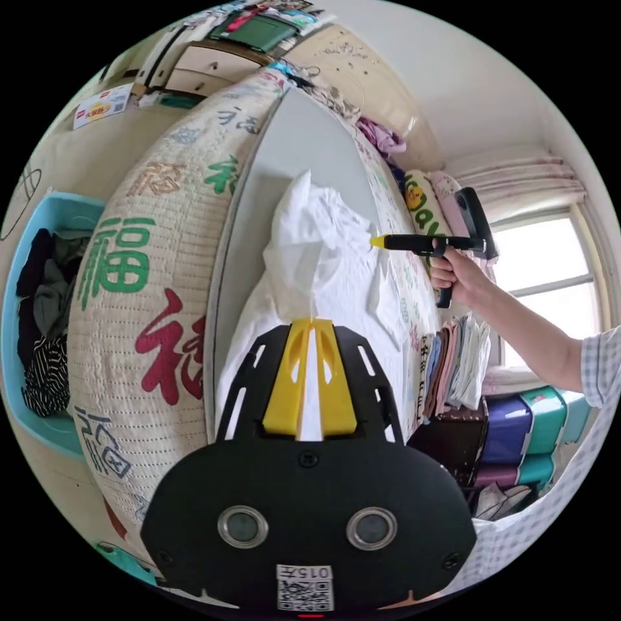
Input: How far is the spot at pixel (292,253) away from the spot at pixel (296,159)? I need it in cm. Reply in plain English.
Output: Between the spot at pixel (292,253) and the spot at pixel (296,159), the distance is 26.6cm.
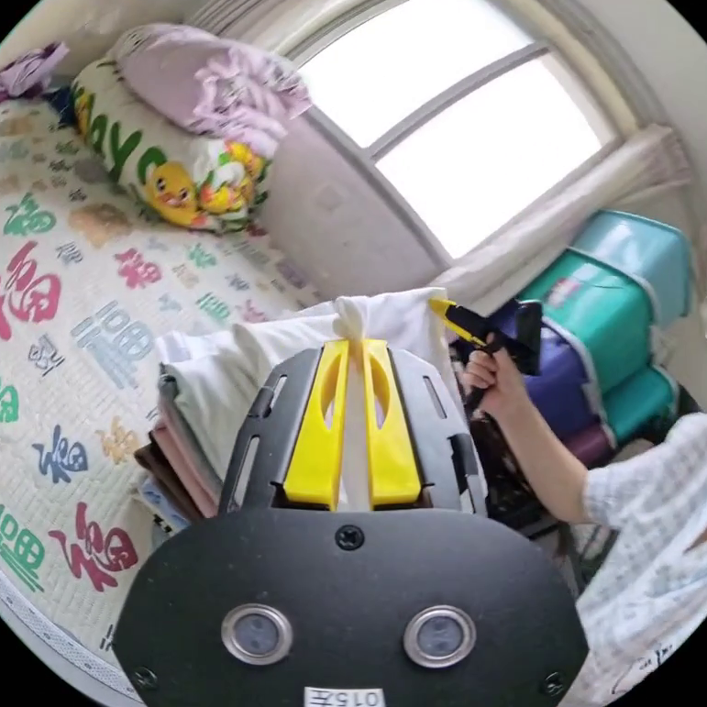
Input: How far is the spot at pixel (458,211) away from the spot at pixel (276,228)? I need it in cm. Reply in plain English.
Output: Between the spot at pixel (458,211) and the spot at pixel (276,228), the distance is 91.1cm.
